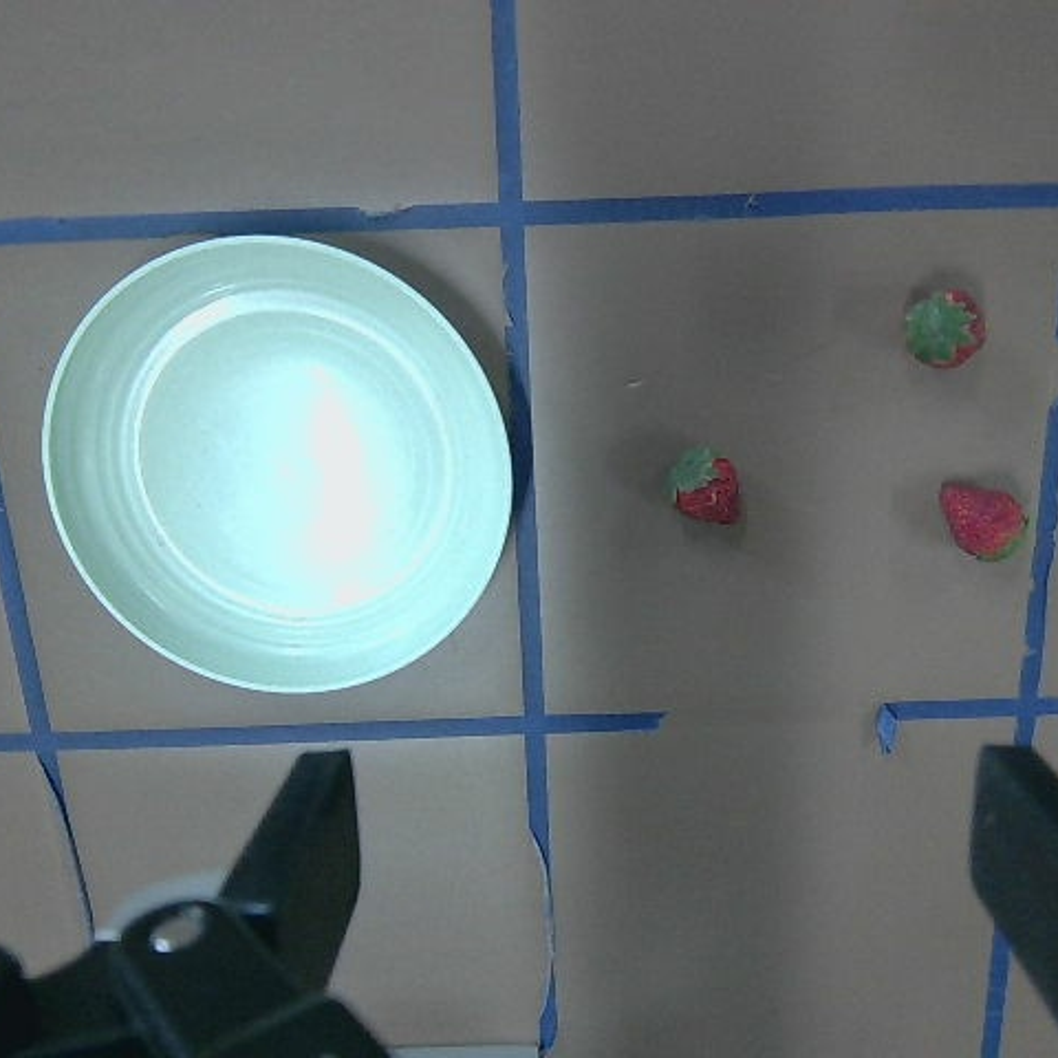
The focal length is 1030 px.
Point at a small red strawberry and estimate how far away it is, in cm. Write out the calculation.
Pixel: (699, 479)
Edge pixels: (704, 448), (704, 519)
Apparent size = 519 - 448 = 71 px
Real size ≈ 3.2 cm
Distance = focal length × real size / apparent size = 1030 × 3.2 / 71 = 46.4 cm
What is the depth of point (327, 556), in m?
0.468
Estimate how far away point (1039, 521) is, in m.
0.474
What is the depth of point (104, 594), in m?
0.452
